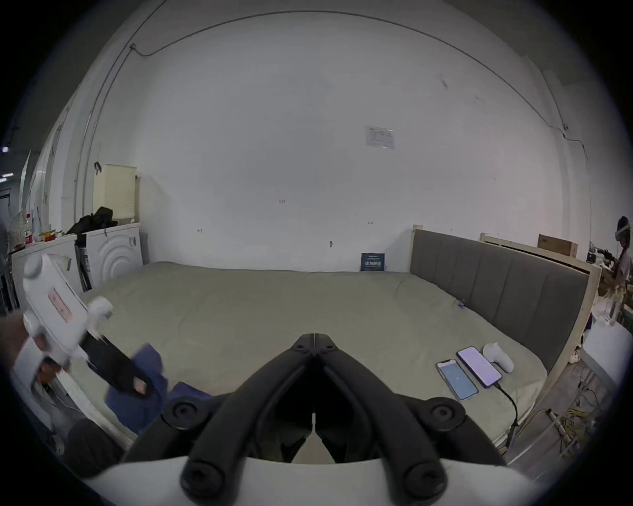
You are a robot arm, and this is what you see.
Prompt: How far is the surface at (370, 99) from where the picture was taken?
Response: Roughly 106.0 centimetres.

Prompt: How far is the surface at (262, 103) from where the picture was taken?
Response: Roughly 103.7 centimetres.

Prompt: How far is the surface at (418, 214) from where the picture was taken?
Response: Roughly 125.0 centimetres.

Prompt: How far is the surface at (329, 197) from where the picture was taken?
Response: Roughly 121.1 centimetres.

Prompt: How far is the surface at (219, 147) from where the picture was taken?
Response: Roughly 109.5 centimetres.

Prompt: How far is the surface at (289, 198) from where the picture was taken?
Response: Roughly 120.1 centimetres.

